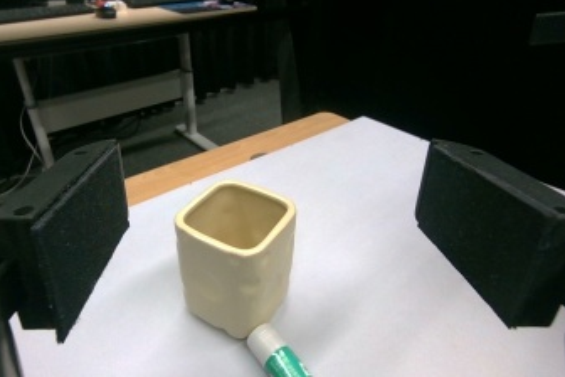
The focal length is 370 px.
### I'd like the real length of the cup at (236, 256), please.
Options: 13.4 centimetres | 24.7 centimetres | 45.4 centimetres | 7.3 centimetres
13.4 centimetres

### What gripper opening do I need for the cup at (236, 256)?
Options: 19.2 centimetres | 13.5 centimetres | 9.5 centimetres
9.5 centimetres

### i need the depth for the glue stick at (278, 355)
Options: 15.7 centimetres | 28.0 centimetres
28.0 centimetres

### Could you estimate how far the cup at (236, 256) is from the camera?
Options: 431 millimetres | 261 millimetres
261 millimetres

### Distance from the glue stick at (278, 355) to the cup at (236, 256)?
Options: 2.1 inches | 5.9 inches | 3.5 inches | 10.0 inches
3.5 inches

